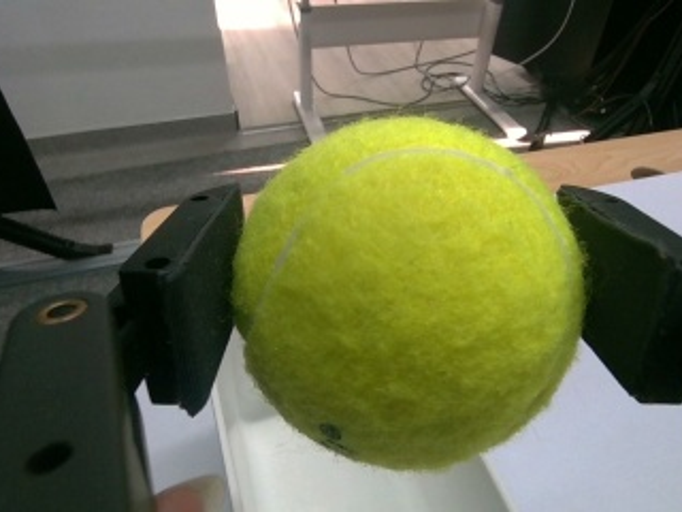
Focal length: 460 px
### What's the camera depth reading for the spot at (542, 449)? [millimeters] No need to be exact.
268

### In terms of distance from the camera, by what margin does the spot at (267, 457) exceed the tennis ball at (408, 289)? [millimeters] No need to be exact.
207

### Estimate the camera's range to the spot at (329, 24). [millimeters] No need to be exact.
1638

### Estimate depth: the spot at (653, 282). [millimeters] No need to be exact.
73

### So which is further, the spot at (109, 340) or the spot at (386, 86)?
spot at (386, 86)

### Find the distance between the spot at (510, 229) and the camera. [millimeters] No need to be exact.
59

